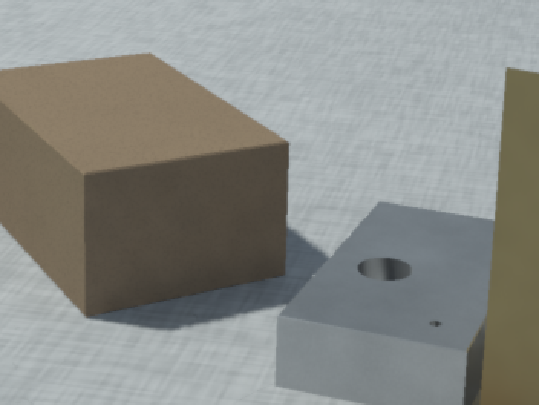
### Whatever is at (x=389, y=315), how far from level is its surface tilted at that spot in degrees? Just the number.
0

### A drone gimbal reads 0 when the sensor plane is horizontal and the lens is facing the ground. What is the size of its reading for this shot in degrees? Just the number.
68

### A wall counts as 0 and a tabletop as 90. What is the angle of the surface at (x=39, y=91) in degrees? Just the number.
90

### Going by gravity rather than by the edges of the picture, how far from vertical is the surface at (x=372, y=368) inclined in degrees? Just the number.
0

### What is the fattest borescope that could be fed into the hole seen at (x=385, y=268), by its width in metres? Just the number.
0.022

